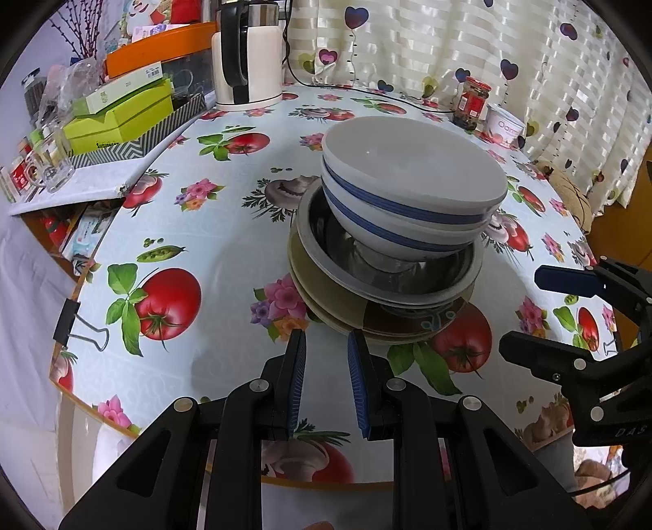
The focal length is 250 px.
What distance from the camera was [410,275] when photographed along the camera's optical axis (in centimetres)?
17.3

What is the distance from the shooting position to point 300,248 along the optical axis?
0.175 meters

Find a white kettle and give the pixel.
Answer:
(249, 53)

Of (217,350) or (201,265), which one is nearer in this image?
(217,350)

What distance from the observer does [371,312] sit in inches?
5.84

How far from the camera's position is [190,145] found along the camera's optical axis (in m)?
0.309

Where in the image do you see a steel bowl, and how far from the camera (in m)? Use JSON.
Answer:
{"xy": [322, 228], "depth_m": 0.168}

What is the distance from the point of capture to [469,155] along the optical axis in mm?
131

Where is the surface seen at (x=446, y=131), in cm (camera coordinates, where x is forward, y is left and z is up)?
(14.3, -8.8, 10.2)

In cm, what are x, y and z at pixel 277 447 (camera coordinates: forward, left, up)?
(12.8, 2.9, -10.9)

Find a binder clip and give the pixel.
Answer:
(78, 326)

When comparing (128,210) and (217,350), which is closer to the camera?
(217,350)

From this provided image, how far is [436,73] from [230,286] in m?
0.692

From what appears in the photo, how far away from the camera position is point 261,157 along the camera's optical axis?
29.0 cm

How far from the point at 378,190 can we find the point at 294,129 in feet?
1.031

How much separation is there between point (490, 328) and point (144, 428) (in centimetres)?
29.0

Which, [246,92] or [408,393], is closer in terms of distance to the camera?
[408,393]

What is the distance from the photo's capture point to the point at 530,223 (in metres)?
0.277

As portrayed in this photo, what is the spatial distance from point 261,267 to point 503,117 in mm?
623

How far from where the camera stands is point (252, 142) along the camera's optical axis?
1.026ft
